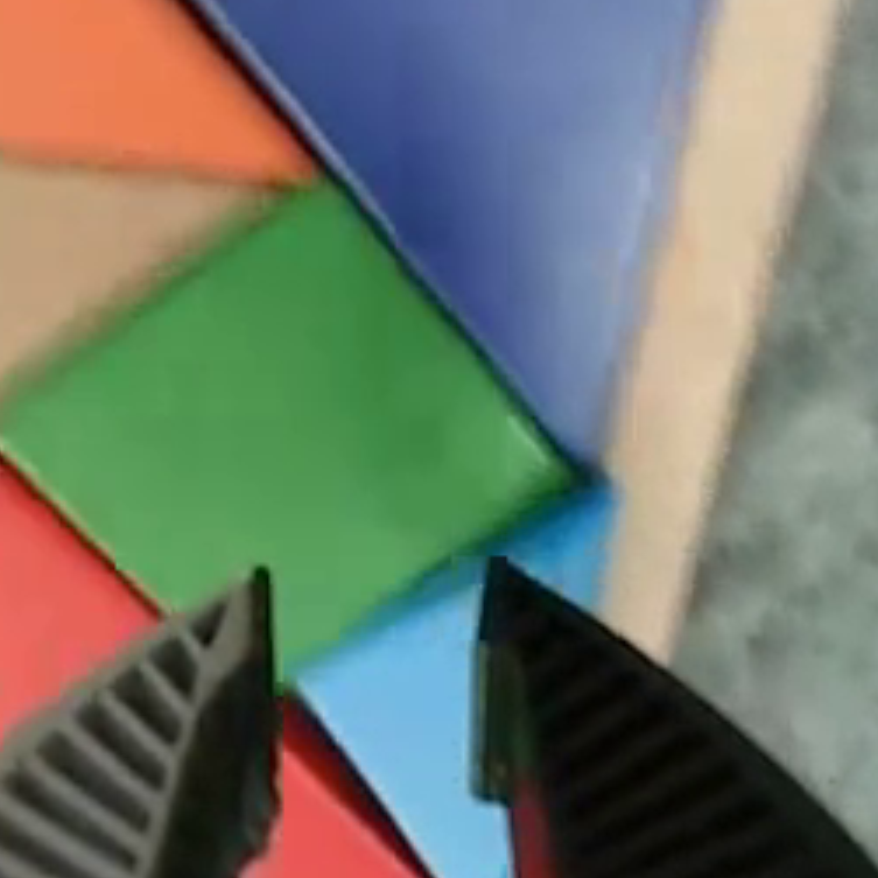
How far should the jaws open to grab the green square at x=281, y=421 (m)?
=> 0.034m, roughly.
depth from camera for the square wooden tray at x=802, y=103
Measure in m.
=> About 0.116m from the camera.
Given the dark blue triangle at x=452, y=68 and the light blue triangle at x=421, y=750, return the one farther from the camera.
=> The light blue triangle is the more distant one.
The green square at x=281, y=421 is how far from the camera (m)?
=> Looks like 0.125m.
